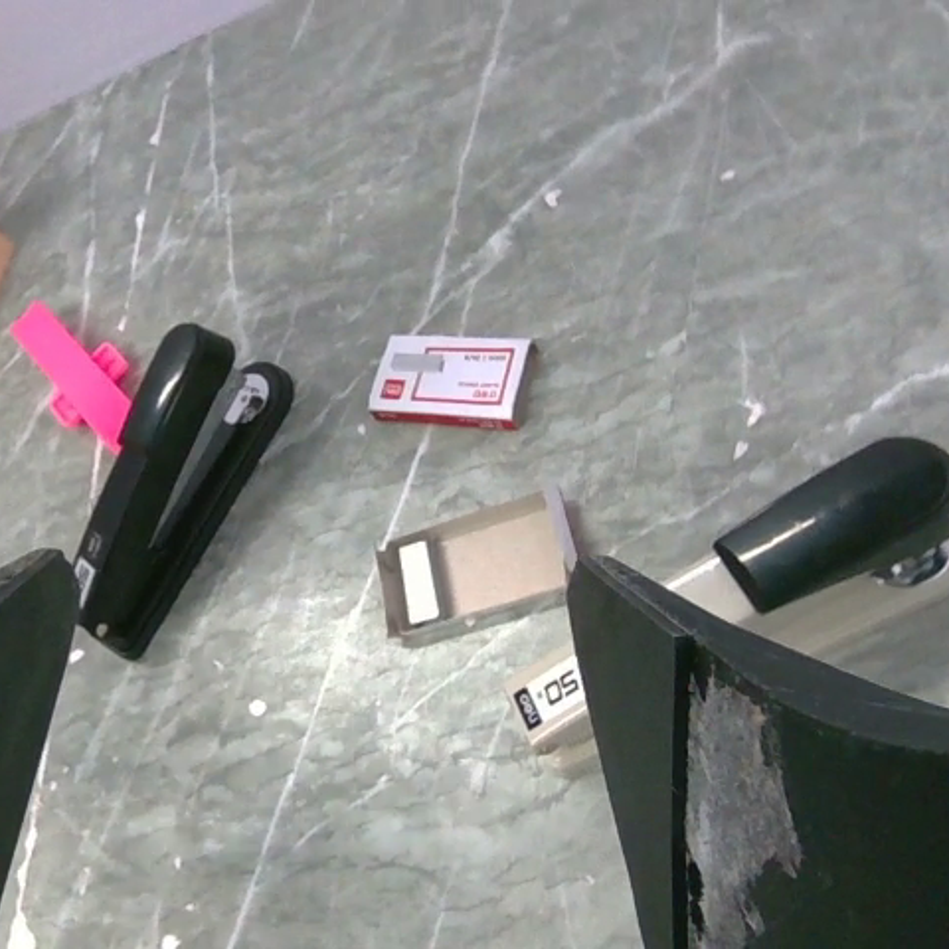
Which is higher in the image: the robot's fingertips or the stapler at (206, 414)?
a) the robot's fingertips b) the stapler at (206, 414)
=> b
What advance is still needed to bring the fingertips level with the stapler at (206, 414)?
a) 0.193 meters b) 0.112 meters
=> a
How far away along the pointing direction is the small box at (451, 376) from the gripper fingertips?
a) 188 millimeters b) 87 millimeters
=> a
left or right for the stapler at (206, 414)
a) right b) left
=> b
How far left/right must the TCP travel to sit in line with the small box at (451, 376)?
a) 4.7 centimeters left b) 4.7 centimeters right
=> b
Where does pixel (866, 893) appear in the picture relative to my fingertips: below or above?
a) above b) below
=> b
